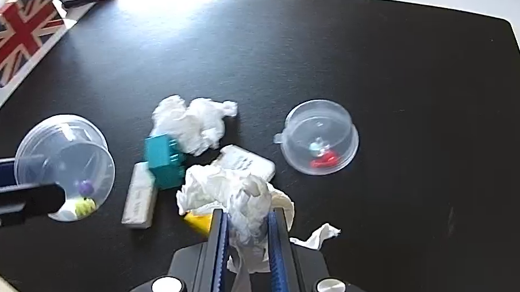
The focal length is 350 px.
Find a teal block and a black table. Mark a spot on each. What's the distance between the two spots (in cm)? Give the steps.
Teal block: at (165, 161), depth ≈ 25.8 cm
Black table: at (418, 106), depth ≈ 28.0 cm
Difference in the image plane ≈ 21.4 cm
Depth difference = 28.0 − 25.8 = 2.2 cm
Distance = √(difference in the image plane² + depth difference²) = √(21.4² + 2.2²) = 21.5 cm
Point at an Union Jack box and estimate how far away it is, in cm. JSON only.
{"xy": [15, 32], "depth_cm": 45.1}
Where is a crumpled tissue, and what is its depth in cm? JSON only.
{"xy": [245, 207], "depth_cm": 11.0}
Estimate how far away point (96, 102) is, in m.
0.373
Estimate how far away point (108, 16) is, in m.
0.508
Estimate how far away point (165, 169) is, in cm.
26.1
